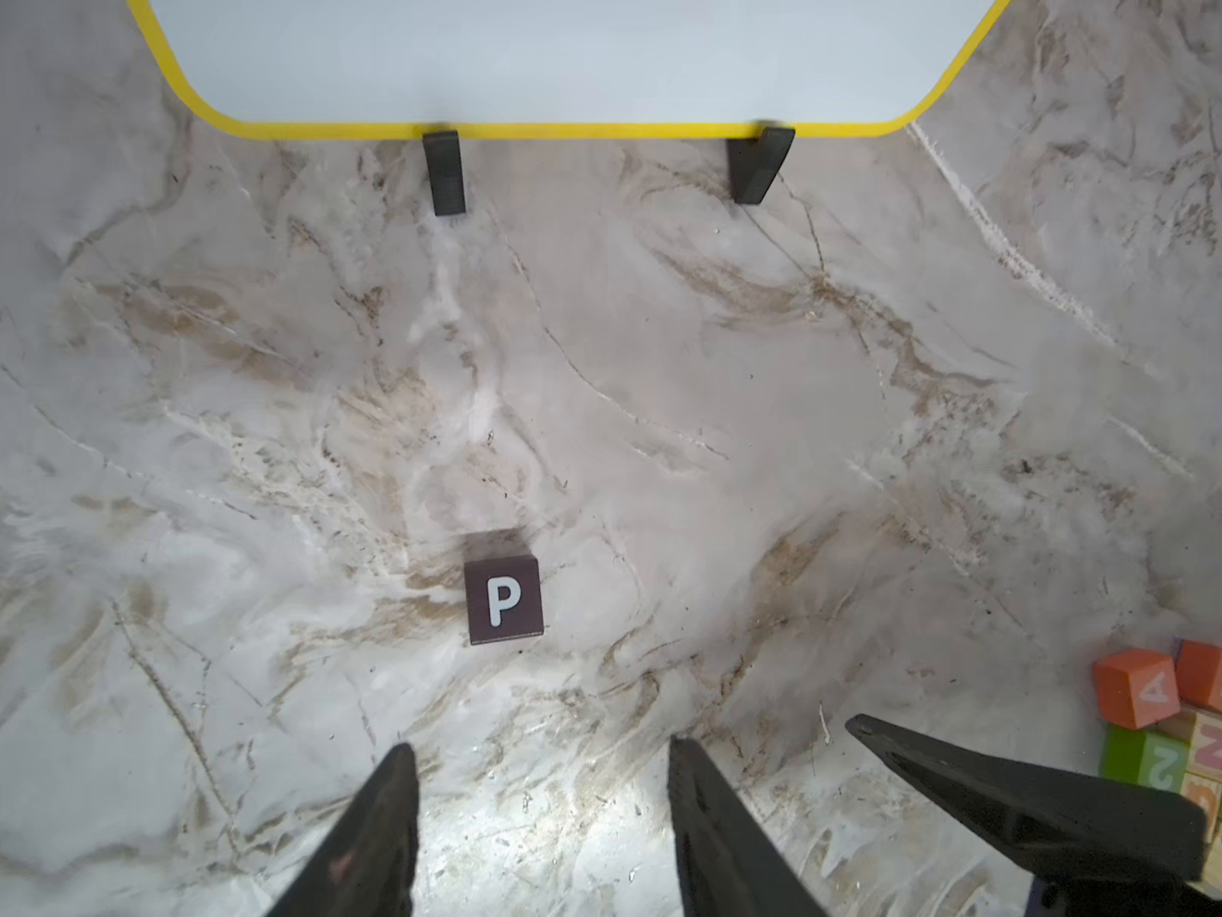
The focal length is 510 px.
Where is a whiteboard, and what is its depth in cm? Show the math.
Pixel: (573, 63)
Opposite edges: (192, 108), (926, 108)
Apparent size = 926 - 192 = 734 px
Real size ≈ 29.1 cm
Depth = focal length * real size / apparent size = 510 * 29.1 / 734 = 20.2 cm
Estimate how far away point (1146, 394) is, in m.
0.28
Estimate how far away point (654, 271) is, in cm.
23.2
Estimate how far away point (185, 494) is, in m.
0.20
